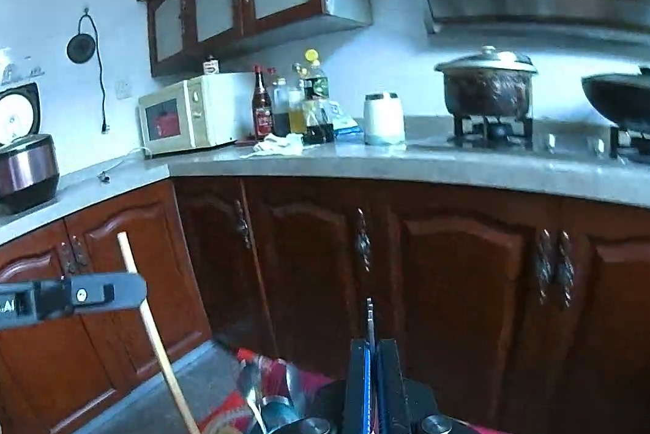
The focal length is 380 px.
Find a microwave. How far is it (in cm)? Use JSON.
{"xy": [183, 115], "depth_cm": 128.5}
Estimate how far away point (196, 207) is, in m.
1.160
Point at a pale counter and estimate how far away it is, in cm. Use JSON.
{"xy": [422, 170], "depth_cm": 70.1}
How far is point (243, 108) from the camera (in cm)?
138.9
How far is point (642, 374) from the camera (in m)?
0.610
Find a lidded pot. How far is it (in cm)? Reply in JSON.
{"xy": [487, 81], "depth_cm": 73.1}
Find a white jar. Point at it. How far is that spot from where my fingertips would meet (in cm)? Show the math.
Where the fingertips would meet: pixel (366, 360), depth ~ 12.9 cm
White jar: pixel (383, 118), depth ~ 89.2 cm
Ahead = object depth - fingertip depth = 89.2 - 12.9 = 76.3 cm
Right of the fingertips ~ 4.8 cm
Down from the fingertips ~ -37.7 cm
Straight-line distance = sqrt(ahead**2 + right**2 + down**2) = sqrt(76.3**2 + 4.8**2 + (-37.7)**2) = 85.2 cm
